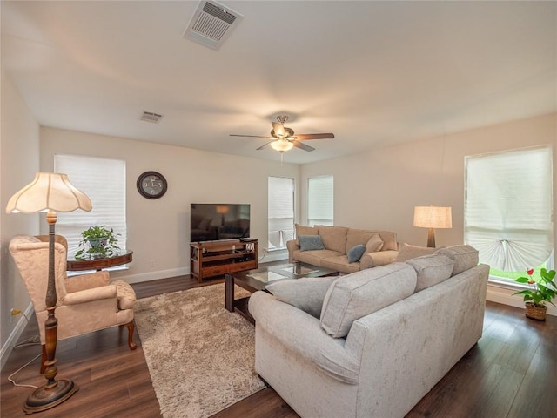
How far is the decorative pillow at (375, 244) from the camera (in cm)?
392.0
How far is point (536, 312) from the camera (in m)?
2.914
